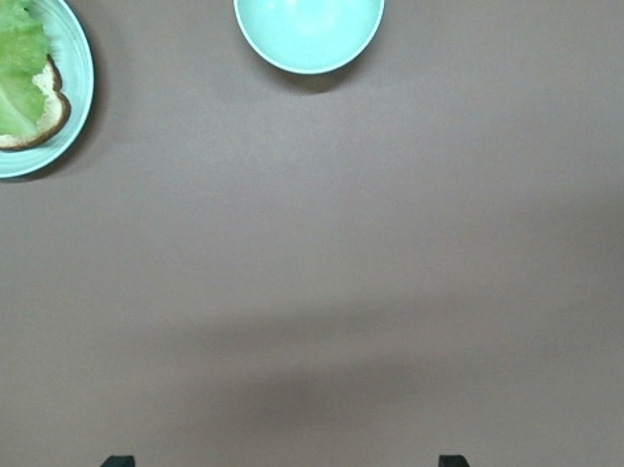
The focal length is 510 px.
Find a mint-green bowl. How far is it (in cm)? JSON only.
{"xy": [308, 8], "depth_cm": 48.7}
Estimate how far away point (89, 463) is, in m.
0.56
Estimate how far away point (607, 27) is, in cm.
50.1
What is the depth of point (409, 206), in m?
0.53
